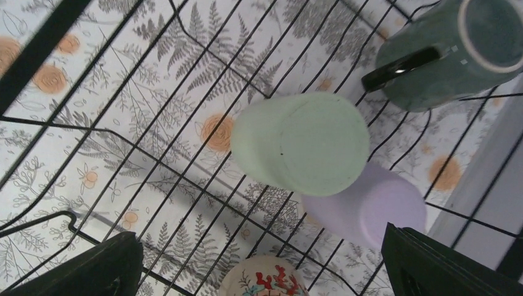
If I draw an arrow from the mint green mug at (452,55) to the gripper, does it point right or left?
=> left
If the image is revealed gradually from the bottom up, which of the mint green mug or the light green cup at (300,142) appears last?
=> the mint green mug
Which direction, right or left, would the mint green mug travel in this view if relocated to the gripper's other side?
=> left
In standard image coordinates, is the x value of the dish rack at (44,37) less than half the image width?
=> yes
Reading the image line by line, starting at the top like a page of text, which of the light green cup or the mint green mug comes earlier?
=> the mint green mug
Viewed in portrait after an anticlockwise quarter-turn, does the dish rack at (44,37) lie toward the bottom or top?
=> bottom
